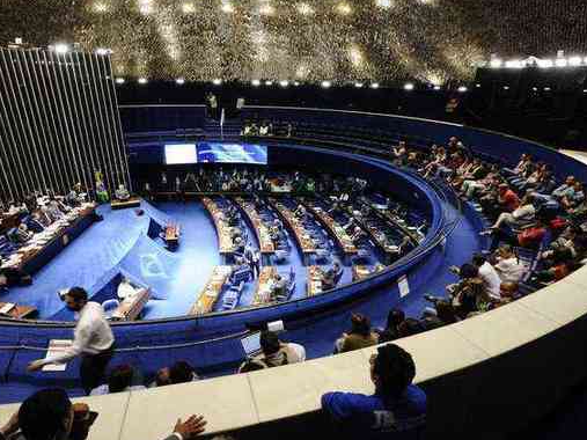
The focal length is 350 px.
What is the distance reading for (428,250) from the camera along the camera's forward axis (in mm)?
6637

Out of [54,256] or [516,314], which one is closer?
[516,314]

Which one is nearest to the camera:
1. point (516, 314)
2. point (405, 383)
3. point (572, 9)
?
point (405, 383)

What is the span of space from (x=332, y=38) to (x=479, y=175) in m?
12.6

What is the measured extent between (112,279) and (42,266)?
90.2 inches

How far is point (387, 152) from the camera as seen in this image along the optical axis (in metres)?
15.3

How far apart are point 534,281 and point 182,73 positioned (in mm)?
19204

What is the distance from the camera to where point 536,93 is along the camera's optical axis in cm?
1291

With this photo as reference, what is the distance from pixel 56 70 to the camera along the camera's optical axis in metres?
12.8

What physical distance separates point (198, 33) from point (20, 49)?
379 inches

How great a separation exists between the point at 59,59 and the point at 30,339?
40.3ft

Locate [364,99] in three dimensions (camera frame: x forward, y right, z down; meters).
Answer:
(18.40, 3.65, -6.29)

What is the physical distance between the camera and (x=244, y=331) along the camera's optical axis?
204 inches

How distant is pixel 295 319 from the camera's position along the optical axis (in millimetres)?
6177

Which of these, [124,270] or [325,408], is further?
[124,270]

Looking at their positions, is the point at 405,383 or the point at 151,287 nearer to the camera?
the point at 405,383

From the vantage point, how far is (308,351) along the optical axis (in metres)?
5.63

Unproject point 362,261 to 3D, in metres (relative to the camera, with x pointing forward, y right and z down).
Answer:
(11.28, 2.21, 1.32)

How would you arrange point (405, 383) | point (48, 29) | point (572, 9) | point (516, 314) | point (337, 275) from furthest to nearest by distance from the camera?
point (48, 29) > point (572, 9) > point (337, 275) > point (516, 314) > point (405, 383)

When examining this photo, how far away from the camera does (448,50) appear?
17385 millimetres

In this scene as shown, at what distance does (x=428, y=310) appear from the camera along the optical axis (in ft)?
17.5

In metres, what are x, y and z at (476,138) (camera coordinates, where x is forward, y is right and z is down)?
(12.99, 6.62, -2.96)

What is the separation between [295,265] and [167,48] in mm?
14815
